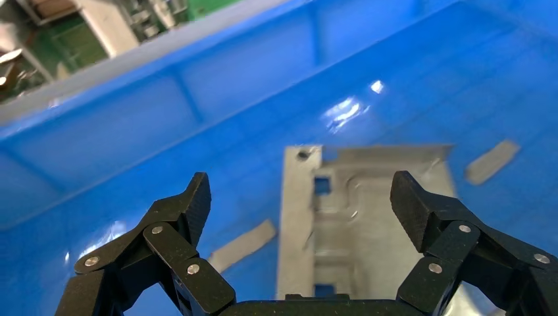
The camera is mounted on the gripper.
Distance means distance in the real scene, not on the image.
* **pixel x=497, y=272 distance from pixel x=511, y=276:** 0.4cm
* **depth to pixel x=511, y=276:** 9.3cm
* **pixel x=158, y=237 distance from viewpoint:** 10.2cm
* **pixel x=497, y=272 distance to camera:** 9.6cm
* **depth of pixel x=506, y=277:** 9.5cm
